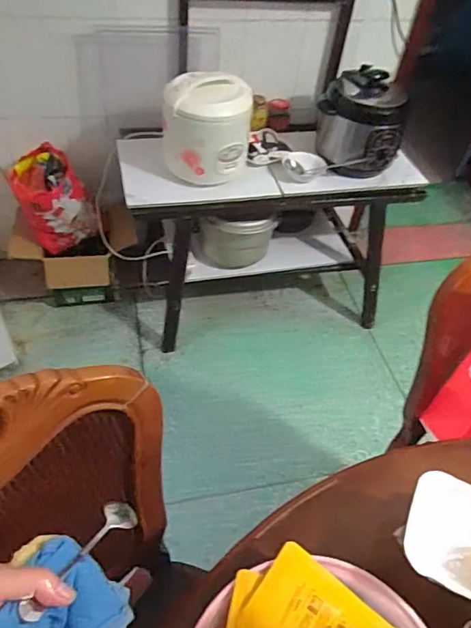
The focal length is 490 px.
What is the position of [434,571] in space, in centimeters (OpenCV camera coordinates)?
(22.7, 29.3, 55.9)

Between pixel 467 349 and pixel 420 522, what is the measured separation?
44.3 centimetres

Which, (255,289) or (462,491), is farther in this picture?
(255,289)

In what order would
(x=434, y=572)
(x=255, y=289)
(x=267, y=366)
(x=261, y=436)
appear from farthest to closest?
1. (x=255, y=289)
2. (x=267, y=366)
3. (x=261, y=436)
4. (x=434, y=572)

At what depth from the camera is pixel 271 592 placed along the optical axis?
0.562m

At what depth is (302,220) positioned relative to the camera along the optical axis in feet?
5.778

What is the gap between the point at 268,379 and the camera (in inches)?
68.94

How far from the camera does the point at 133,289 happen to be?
1965 mm

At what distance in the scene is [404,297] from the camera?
207.6 cm

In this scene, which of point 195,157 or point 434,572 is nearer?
point 434,572

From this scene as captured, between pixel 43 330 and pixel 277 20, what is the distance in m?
1.290

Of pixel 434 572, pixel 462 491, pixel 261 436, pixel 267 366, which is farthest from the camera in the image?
pixel 267 366

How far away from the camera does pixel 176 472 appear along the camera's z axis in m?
1.513

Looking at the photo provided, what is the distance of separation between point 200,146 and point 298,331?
848 mm

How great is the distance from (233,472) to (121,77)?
4.247 ft

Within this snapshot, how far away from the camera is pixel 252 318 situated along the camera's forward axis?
192.7cm

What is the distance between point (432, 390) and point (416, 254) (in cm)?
156.9

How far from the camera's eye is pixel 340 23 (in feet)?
5.262

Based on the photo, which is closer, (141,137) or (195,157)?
(195,157)

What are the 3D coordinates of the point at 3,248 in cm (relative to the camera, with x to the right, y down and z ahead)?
(-83.4, -23.4, 175.9)

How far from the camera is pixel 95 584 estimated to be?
39.9 centimetres

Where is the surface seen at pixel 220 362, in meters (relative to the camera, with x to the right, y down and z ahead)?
(-0.052, 0.172, 1.751)

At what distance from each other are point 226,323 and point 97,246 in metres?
0.543
